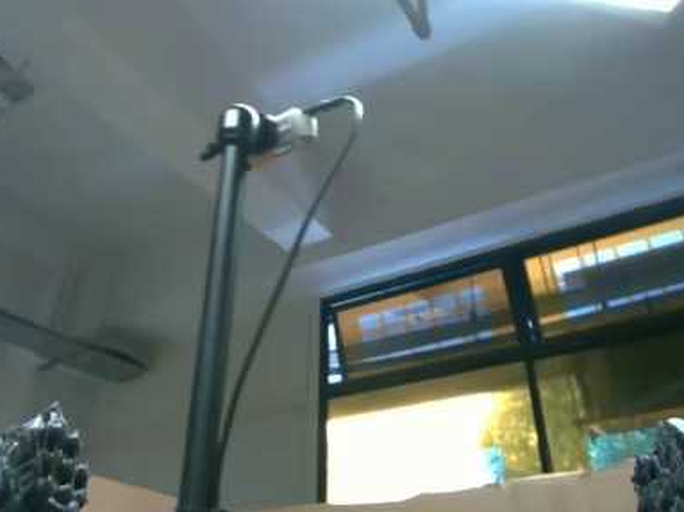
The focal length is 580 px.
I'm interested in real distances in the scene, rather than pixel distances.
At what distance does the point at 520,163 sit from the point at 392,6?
101.9 centimetres

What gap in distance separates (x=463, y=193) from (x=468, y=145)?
303 mm

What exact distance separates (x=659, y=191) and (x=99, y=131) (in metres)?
2.82

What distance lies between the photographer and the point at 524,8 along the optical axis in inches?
82.17

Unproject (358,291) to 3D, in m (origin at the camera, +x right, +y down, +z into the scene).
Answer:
(0.106, 0.217, 3.591)

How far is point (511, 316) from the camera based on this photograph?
2.99 metres

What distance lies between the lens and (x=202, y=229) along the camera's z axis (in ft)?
12.54

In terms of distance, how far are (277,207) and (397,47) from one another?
42.89 inches

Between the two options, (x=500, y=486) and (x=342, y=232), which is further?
(x=342, y=232)

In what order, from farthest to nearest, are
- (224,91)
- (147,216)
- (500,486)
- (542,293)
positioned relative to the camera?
(147,216), (542,293), (224,91), (500,486)

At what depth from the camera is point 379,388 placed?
3274 mm

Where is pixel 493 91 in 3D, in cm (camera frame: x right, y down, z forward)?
(65.0, -70.2, 241.6)

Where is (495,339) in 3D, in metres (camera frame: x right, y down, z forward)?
(0.804, 0.435, 3.002)

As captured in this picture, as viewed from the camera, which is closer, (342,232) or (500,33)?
(500,33)

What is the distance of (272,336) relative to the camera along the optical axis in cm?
371.4

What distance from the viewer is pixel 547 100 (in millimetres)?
2423

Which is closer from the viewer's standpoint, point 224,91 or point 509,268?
point 224,91

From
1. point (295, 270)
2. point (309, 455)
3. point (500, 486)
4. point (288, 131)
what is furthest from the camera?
point (295, 270)

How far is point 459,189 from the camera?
2.90 metres

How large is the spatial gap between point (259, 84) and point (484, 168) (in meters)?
1.14

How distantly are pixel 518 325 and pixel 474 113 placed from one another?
112.5cm

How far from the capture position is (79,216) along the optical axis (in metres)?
3.75

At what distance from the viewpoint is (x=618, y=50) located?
86.27 inches
